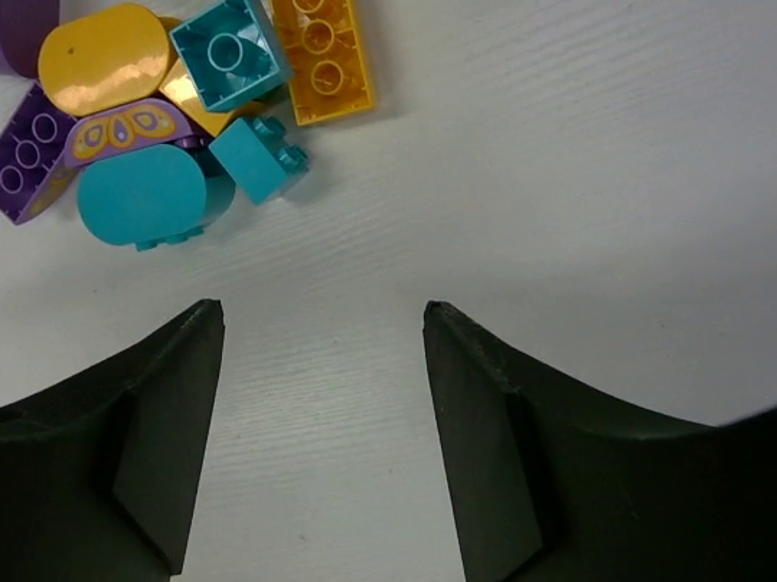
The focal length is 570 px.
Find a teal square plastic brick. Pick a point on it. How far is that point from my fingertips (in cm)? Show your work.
Where the fingertips would meet: at (321, 313), depth ≈ 14.9 cm
Teal square plastic brick: at (231, 49), depth ≈ 20.3 cm
Ahead = object depth - fingertip depth = 20.3 - 14.9 = 5.4 cm
Right of the fingertips ≈ -3.2 cm
Down from the fingertips ≈ -8.7 cm
Distance = √(ahead² + right² + down²) = √(5.4² + (-3.2)² + (-8.7)²) = 10.7 cm
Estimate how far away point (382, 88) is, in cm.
23.7
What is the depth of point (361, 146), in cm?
24.3
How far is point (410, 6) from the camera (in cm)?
22.8
